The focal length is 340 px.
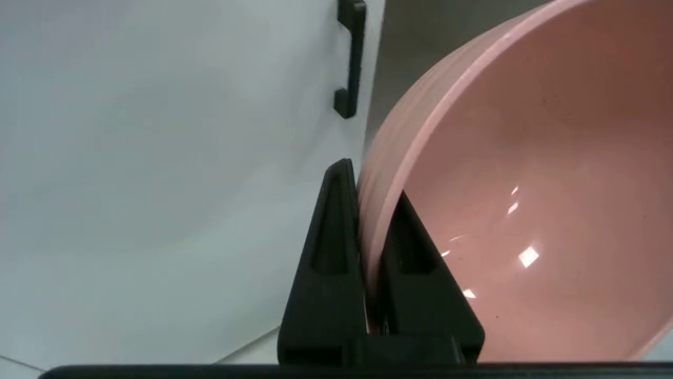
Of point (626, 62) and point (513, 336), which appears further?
point (513, 336)

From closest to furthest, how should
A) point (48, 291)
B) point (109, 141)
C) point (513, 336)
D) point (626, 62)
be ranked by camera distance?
point (626, 62) → point (513, 336) → point (109, 141) → point (48, 291)

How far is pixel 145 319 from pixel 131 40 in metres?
0.301

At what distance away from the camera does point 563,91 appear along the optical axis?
136 millimetres

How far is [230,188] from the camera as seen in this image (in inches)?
11.91

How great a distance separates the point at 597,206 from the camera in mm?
161

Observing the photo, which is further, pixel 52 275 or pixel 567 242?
pixel 52 275

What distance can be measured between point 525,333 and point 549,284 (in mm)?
27

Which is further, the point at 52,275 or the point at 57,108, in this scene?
the point at 52,275

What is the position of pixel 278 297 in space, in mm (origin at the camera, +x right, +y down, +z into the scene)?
(-88, 151, 514)

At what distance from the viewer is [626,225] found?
15.8cm

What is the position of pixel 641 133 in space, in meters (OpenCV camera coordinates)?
(0.126, -0.026, 0.142)

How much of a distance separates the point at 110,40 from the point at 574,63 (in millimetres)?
213

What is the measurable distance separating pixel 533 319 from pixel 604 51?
119mm

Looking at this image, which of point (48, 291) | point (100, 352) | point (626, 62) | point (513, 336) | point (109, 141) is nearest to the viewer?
point (626, 62)

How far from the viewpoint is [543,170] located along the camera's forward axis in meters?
0.162

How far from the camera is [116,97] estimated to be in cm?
19.8

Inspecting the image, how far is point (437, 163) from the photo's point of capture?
145 millimetres

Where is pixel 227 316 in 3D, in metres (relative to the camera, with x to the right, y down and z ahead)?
(-0.149, 0.163, 0.468)

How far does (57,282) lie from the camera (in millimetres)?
270

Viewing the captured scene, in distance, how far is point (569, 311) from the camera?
16.5 cm

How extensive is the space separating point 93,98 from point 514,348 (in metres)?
0.253

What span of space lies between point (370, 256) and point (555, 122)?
116mm
